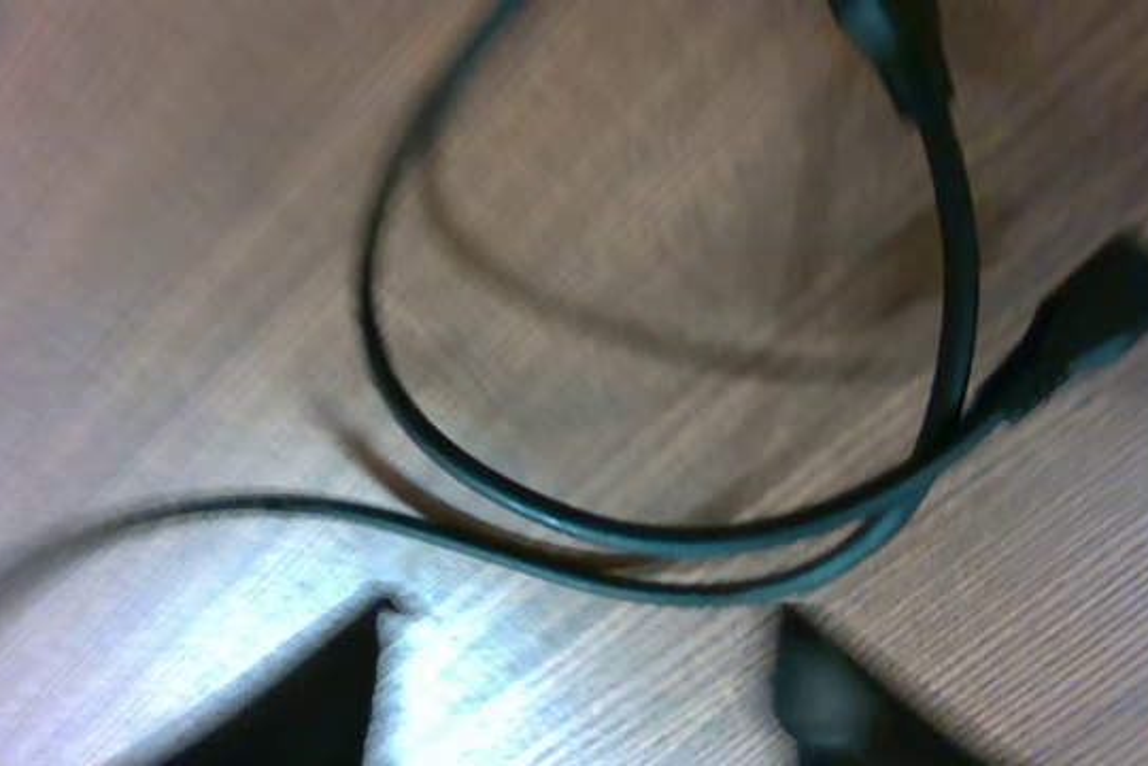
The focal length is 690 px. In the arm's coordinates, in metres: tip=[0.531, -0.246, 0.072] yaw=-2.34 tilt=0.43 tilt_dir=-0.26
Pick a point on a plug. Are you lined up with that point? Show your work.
Plug: pixel (1129, 286)
Spot straight below the gripper: (654, 506)
Gap right in the image ≈ 0.098 m
Gap up in the image ≈ 0.051 m
Image right, in the arm's axes = (cos(yaw), sin(yaw)) = (cos(-2.34), sin(-2.34)) = (-0.696, -0.718)
Image up, in the arm's axes = (-sin(yaw), cos(yaw)) = (0.718, -0.696)
Move = gap right × image right + gap up × image up = 0.098 × (-0.696, -0.718) + 0.051 × (0.718, -0.696) = (-0.032, -0.106) m
Goal = tip + move = (0.531, -0.246) + (-0.032, -0.106) = (0.499, -0.352) m
Distance to move = √((-0.032)² + (-0.106)²) = 0.111 m
Lined up (within 0.02 m)? 0.111 ≥ 0.02, so no
